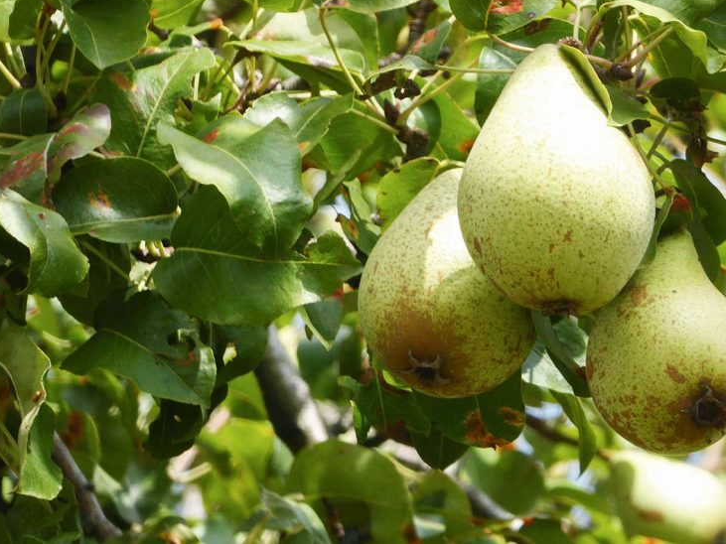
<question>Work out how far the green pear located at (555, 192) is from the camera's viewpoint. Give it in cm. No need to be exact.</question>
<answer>61 cm</answer>
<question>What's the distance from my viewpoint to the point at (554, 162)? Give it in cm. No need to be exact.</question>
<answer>61 cm</answer>
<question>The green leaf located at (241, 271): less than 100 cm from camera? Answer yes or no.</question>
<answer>yes</answer>
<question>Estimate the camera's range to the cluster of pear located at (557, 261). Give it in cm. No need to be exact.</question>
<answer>61 cm</answer>
